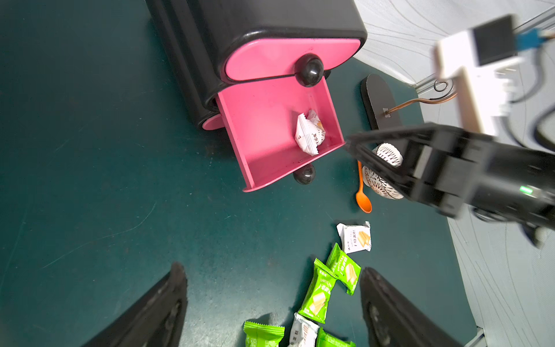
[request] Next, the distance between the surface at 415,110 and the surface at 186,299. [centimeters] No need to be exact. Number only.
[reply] 80
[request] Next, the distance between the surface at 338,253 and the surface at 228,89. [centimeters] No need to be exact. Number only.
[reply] 31
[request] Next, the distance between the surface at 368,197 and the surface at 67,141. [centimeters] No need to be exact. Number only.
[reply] 50
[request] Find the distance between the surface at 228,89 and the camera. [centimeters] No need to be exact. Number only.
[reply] 22
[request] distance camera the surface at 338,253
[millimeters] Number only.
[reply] 345
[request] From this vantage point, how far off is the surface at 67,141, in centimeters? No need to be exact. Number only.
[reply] 21
